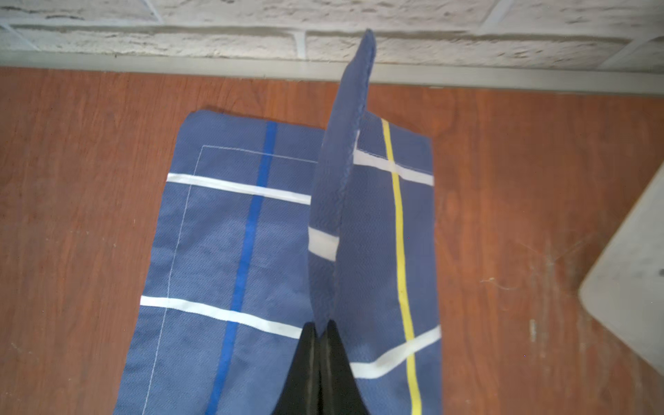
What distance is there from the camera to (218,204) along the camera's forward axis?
8.39 inches

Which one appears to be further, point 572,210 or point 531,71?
point 531,71

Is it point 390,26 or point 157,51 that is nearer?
point 390,26

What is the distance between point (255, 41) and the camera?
0.22 meters

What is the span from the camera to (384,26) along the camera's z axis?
7.94 inches

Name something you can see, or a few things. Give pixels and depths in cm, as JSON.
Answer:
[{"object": "pillowcase", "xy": [244, 233], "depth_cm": 20.8}]

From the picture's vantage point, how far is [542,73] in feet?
0.76

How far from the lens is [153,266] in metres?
0.21

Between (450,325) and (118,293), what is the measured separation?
29.0 cm

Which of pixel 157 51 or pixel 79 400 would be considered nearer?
pixel 79 400

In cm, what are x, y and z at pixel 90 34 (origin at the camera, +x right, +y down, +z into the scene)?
(-23.5, -16.1, 23.4)

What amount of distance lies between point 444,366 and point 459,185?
14.3 centimetres

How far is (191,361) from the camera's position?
0.633 feet

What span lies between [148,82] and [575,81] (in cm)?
43.1

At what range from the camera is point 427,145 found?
0.712ft

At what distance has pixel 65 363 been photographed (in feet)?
0.65

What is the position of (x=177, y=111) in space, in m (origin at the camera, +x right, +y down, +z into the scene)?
(-0.147, -0.089, 0.234)

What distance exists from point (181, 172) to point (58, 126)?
0.14 meters
